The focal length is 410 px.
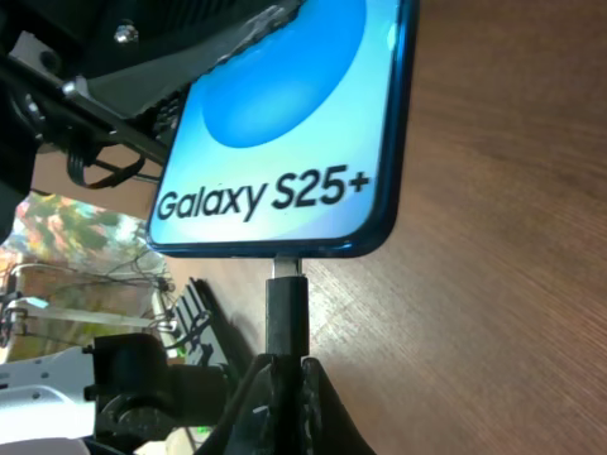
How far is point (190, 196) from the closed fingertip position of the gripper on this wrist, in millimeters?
57

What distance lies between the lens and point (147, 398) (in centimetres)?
36.4

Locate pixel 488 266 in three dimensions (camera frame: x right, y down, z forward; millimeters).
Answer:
(133, 28, 297)

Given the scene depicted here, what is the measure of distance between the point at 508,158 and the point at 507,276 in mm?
88

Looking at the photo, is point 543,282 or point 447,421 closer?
point 543,282

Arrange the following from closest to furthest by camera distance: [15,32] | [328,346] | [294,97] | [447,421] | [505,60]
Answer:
[294,97] < [15,32] < [447,421] < [505,60] < [328,346]

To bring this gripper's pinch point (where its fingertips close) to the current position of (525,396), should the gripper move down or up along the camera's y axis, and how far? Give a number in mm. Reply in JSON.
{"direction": "down", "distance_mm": 71}

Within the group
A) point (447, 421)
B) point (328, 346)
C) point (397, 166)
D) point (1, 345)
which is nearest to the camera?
point (397, 166)

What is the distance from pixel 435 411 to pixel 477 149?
202 mm

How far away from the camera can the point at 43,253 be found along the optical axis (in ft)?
9.477

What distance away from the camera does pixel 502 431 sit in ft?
0.862

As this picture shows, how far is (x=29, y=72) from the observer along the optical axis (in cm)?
14.6

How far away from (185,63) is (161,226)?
0.054 m

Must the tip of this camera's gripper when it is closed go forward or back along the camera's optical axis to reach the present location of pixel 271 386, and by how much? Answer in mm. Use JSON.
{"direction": "back", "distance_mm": 20}

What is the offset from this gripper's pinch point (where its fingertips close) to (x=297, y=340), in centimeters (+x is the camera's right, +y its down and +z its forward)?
(0.1, -0.8, 0.2)

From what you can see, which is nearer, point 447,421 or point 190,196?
point 190,196

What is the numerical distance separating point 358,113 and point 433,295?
0.855 feet

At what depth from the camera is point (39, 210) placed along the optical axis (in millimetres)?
2794

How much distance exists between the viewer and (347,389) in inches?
14.31

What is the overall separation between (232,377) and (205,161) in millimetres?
384

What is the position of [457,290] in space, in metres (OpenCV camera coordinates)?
(0.115, 0.047, 0.311)

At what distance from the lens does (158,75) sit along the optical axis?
0.442 feet

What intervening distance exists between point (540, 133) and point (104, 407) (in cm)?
41.3

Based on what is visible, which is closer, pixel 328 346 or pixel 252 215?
pixel 252 215

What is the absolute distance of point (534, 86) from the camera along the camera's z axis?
0.306m

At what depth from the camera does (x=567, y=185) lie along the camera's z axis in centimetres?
27.2

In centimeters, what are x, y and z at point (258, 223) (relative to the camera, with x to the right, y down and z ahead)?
(-1.1, -0.1, 9.8)
